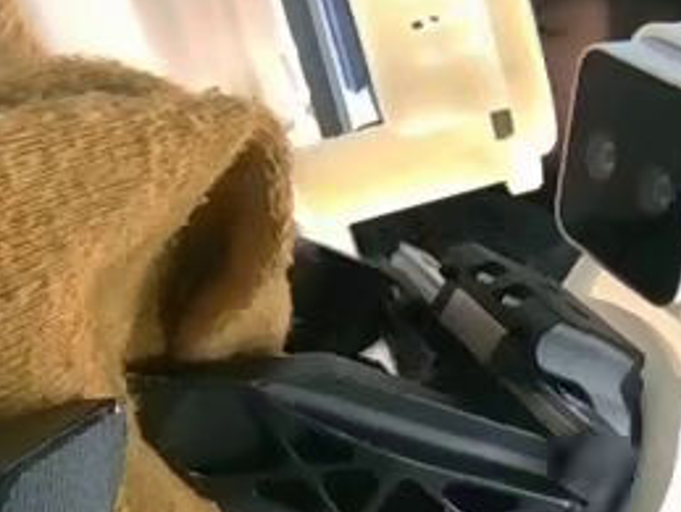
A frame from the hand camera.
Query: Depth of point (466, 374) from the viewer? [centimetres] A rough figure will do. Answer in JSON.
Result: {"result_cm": 18}
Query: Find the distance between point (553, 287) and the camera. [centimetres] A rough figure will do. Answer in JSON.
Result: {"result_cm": 20}
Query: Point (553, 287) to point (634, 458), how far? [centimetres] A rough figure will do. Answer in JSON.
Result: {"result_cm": 4}
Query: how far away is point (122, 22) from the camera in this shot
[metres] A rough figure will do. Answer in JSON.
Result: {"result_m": 0.27}
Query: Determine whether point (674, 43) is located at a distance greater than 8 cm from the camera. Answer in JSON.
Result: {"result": true}
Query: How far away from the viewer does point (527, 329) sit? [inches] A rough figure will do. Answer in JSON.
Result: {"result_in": 7}
